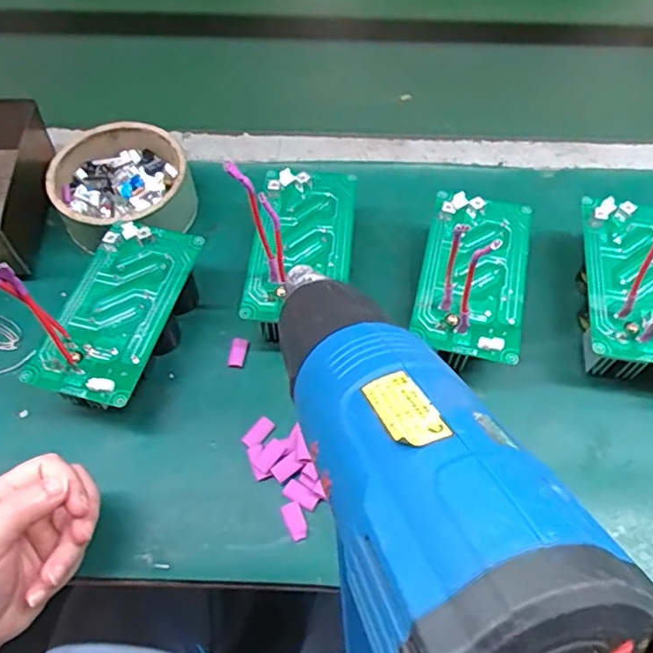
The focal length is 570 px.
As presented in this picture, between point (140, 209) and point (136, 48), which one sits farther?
point (136, 48)

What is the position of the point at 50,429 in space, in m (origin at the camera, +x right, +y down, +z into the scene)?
(-0.214, 0.080, 0.446)

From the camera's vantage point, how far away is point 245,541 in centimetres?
39.8

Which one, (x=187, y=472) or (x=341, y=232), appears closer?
(x=187, y=472)

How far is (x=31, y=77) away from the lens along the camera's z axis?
0.79 m

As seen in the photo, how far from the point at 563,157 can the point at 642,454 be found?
312 millimetres

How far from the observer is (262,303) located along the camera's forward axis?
17.34 inches

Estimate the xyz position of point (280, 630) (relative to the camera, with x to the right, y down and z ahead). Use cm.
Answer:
(-5.8, 38.0, 72.9)

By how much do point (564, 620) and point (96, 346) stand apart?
36.6 cm

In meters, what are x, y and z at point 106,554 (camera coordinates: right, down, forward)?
(-0.150, 0.155, 0.394)

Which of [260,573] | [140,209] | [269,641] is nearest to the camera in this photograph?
[260,573]

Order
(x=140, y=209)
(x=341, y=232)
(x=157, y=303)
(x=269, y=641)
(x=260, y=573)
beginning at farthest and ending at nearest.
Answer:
(x=269, y=641) → (x=140, y=209) → (x=341, y=232) → (x=157, y=303) → (x=260, y=573)

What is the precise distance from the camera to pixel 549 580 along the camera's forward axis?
0.464ft

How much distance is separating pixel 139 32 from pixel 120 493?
2.098 ft

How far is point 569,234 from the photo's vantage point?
1.784ft

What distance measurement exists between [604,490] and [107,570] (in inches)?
13.79

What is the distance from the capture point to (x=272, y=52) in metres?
0.84

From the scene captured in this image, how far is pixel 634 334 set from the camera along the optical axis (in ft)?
1.40

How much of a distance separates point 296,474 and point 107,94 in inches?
29.40

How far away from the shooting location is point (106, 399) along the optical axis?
1.307 ft

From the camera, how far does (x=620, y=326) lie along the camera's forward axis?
430 mm

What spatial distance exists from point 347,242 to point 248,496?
21.4 centimetres
